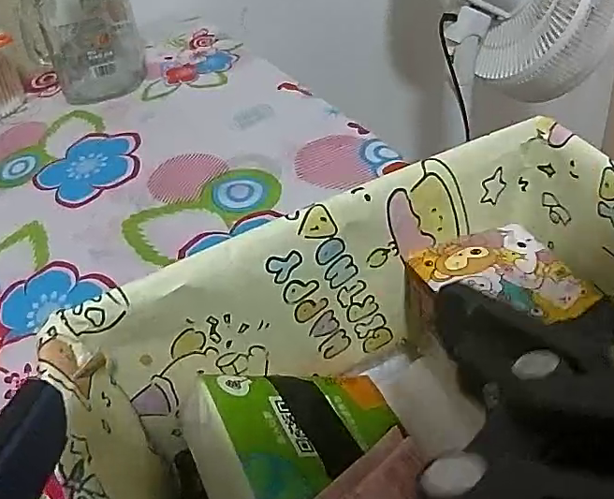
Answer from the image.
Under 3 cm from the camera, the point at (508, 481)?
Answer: No.
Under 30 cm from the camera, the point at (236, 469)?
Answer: Yes.
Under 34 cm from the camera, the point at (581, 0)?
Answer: No.
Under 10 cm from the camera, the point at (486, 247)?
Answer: No.
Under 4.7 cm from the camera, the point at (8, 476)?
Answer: No.
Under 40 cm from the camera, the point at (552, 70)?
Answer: No.
